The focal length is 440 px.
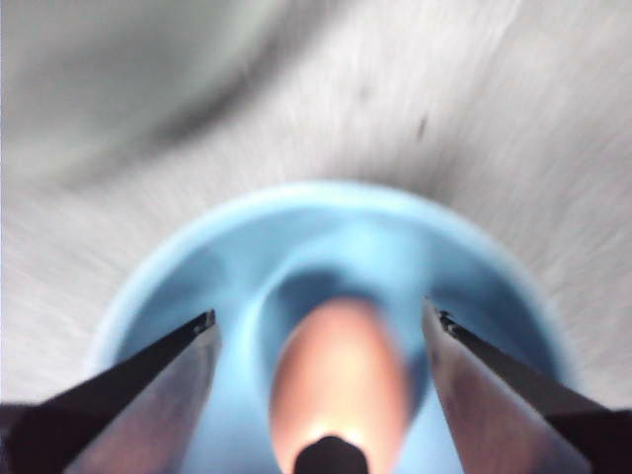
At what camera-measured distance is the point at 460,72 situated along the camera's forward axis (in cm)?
16.4

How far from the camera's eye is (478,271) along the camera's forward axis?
0.115 m

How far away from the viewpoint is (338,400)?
0.123m

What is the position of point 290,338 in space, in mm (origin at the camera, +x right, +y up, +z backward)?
(-10, -31, -136)

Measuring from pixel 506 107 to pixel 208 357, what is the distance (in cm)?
13.3

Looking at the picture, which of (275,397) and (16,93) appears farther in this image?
(16,93)

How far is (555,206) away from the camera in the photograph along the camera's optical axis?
0.526 ft

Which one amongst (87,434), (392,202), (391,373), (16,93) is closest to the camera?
(87,434)

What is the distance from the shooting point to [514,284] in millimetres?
108

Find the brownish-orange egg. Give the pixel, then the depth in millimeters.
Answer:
(342, 376), 125 millimeters

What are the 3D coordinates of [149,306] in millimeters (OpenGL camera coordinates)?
(-45, -18, -114)

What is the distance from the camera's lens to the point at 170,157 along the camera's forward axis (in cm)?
16.8

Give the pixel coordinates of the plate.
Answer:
(197,285)

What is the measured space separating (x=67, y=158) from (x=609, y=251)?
181mm

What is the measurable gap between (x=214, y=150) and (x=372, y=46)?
7.0cm

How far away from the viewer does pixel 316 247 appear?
13.9cm

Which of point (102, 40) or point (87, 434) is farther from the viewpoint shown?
point (102, 40)

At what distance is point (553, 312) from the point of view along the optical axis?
0.519 ft

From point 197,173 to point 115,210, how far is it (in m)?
0.034
